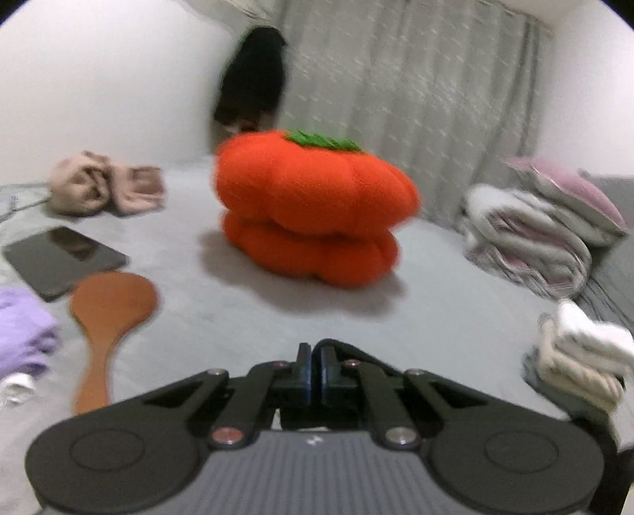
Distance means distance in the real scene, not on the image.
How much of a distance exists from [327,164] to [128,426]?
376mm

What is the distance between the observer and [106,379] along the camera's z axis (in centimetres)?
20.6

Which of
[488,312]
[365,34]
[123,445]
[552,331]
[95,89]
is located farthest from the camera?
[365,34]

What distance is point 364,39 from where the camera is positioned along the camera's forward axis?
68.69 inches

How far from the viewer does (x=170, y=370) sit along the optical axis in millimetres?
248

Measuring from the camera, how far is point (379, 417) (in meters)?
0.065

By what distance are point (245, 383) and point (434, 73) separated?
7.988 ft

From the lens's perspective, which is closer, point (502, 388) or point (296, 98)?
point (502, 388)

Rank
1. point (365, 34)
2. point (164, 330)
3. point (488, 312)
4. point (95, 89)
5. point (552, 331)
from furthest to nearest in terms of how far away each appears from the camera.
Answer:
point (365, 34) → point (95, 89) → point (488, 312) → point (552, 331) → point (164, 330)

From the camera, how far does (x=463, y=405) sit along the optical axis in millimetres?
74

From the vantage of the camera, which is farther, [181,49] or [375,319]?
[181,49]

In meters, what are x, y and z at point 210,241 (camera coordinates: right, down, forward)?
(-0.195, -0.069, 0.530)

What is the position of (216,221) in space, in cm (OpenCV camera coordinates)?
(-22.1, -12.9, 63.5)

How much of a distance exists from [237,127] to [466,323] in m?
2.302

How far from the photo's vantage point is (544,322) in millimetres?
415

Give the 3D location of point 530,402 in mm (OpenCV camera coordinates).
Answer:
(306, 175, 309)

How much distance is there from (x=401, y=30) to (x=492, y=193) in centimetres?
174.2

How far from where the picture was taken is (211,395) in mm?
79

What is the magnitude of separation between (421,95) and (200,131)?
5.708ft

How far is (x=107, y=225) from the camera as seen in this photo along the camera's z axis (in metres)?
0.485

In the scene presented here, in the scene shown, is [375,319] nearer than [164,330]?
No

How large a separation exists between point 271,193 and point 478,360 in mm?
379

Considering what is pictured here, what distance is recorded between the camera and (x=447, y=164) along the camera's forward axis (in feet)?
6.369
